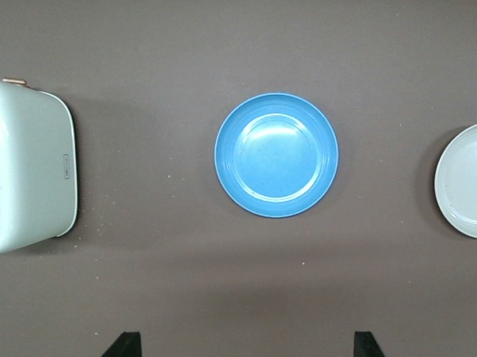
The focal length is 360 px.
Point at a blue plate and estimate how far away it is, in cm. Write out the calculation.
Location: (275, 145)
Edge pixels: (276, 93), (276, 217)
Size in pixels = 217 - 93 = 124 px
Actual size ~ 20.0 cm
Depth = focal length * actual size / size in pixels = 360 * 20.0 / 124 = 58.1 cm
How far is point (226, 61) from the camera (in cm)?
58.3
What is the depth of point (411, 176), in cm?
61.6
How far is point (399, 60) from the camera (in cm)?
59.4
